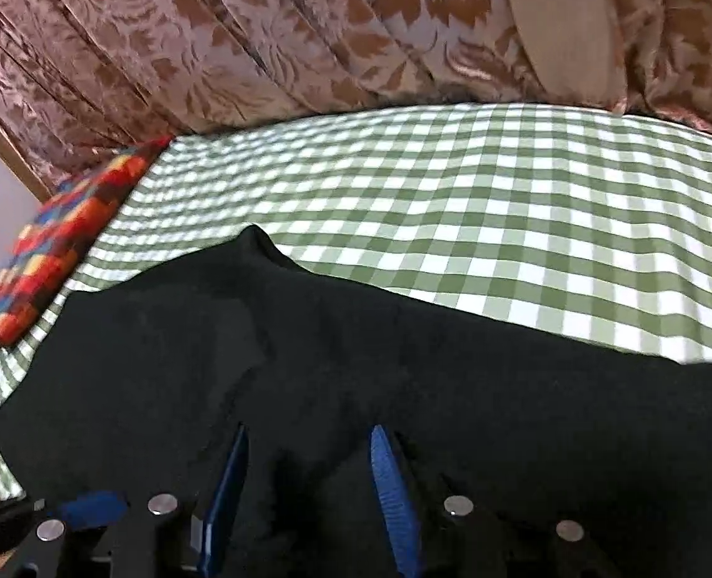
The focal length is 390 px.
Question: I'd like the distance from the camera to point (105, 189).
Answer: Approx. 47.8 cm

Question: What is the distance between point (245, 170) and point (105, 189), measured point to point?
Answer: Approx. 25.7 cm

Question: Distance between point (52, 569) and point (366, 328) please
Answer: Approx. 14.8 cm

Question: When you look at this photo, can you tell me which of the two, point (64, 167) or point (516, 439), is positioned farther away from the camera that took it?
Answer: Point (64, 167)

